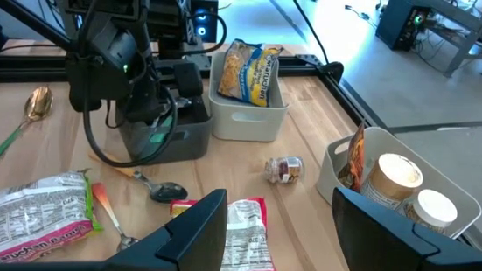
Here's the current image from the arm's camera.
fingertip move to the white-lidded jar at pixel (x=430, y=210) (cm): 18.6 right; 11.6 down; 18.6 forward
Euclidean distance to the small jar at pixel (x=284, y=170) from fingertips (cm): 33.4
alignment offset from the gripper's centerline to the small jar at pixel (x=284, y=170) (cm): 2.8 right; 12.1 down
